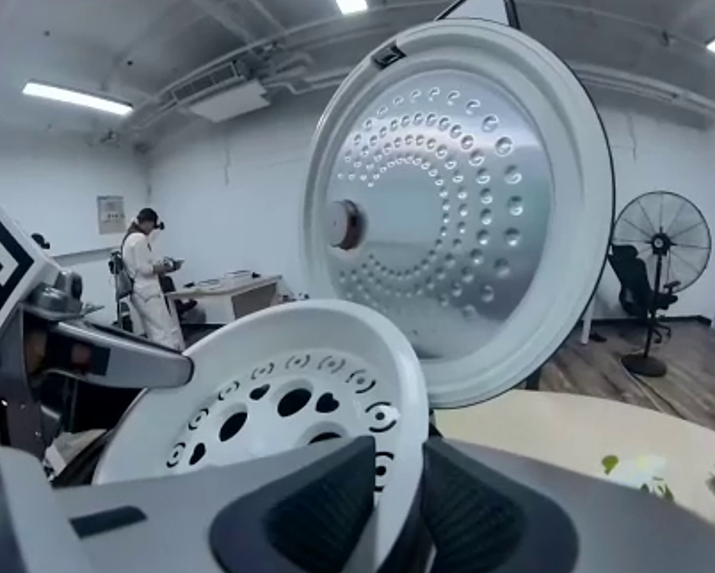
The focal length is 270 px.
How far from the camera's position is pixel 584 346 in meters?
1.96

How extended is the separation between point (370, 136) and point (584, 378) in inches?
88.47

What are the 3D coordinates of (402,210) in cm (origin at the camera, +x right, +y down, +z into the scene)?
(3.1, -5.4, 18.5)

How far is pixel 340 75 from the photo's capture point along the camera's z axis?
2.32m

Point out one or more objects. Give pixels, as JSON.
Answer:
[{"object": "fan", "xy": [655, 244]}]

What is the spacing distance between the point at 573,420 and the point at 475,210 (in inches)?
19.76

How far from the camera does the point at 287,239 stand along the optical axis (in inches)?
128.64

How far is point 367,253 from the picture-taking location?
0.22 metres

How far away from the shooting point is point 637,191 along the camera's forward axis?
1972 mm

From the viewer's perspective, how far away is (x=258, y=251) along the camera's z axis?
3.41 meters

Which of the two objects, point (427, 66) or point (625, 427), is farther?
point (625, 427)

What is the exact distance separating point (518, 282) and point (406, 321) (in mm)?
87

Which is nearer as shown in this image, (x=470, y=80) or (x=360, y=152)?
(x=470, y=80)

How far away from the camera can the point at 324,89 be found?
283.3 cm

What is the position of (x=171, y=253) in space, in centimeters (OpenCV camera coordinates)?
(-293.4, -54.7, 391.4)

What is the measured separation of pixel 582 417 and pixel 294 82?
3.40m

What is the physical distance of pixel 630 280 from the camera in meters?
1.84

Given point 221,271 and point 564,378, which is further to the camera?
point 221,271
